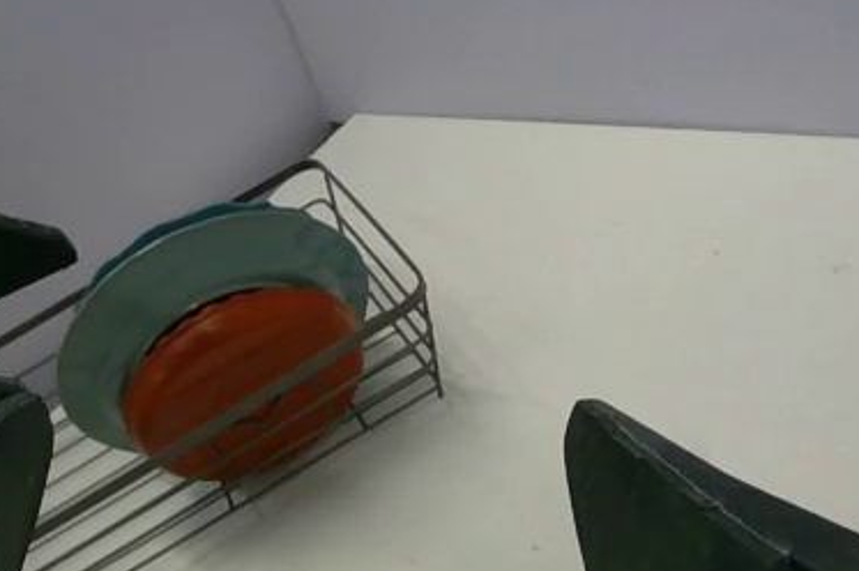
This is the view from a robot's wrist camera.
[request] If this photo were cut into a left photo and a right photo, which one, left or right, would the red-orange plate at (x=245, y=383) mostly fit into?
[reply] Left.
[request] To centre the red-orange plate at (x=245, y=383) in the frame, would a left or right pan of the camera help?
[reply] Left.
